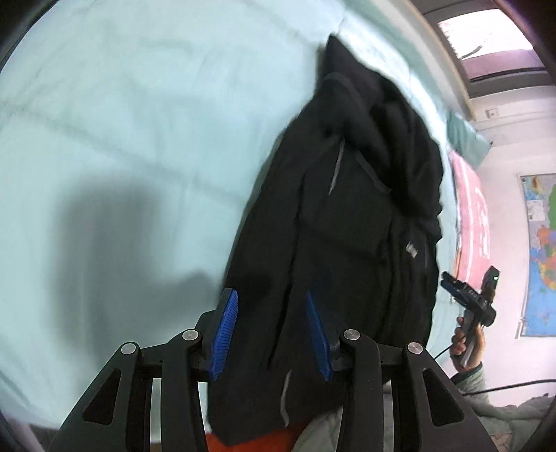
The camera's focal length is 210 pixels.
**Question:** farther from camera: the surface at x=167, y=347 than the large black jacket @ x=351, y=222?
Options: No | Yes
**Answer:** No

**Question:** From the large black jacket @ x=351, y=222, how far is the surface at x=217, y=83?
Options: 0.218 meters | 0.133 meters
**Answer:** 0.218 meters

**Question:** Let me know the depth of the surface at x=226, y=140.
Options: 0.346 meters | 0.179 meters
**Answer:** 0.179 meters

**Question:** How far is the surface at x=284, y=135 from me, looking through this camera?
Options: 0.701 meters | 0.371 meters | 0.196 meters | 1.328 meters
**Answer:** 0.196 meters

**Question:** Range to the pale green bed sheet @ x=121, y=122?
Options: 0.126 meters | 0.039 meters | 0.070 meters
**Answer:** 0.126 meters

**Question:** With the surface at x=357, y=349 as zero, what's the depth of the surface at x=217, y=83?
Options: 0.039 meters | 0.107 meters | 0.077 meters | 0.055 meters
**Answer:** 0.107 meters

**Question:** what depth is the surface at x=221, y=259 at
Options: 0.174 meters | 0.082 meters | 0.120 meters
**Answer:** 0.174 meters

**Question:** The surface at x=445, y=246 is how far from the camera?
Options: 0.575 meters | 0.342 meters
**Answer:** 0.575 meters

